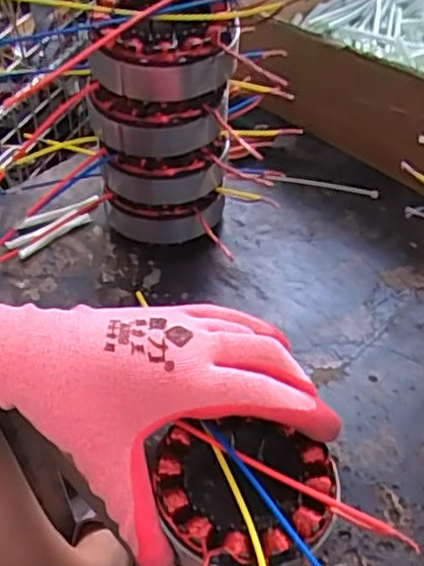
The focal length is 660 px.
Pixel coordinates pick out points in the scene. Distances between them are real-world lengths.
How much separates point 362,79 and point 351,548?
0.33 m

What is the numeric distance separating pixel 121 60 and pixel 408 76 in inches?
8.30

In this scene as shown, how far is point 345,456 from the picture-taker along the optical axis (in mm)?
352

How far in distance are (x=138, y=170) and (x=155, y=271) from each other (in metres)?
0.07

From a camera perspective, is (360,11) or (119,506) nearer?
(119,506)

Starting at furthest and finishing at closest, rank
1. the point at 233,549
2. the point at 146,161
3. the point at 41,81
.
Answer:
1. the point at 41,81
2. the point at 146,161
3. the point at 233,549

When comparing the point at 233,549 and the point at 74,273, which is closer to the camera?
the point at 233,549

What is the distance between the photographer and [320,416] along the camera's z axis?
0.996ft

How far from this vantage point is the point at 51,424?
0.927ft

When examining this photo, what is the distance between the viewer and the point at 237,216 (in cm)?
49.4

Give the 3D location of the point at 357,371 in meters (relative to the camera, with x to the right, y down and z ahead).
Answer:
(0.085, 0.053, 0.394)

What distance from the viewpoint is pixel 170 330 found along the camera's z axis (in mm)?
300

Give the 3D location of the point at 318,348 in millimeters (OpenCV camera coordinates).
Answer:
(64, 40, 404)

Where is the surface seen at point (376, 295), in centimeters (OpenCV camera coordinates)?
(10.6, 0.9, 43.6)

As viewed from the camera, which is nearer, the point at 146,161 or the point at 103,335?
the point at 103,335

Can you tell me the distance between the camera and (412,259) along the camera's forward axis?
1.517 ft

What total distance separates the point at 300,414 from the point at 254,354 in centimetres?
3.4

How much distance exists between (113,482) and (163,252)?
207 millimetres

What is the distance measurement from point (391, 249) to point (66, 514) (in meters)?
0.42

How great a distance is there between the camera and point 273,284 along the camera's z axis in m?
0.44

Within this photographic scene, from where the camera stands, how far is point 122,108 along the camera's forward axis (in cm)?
38.7

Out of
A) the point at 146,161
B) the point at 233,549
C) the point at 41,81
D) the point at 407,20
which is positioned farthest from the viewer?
the point at 41,81

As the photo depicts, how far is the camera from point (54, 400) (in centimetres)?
27.8
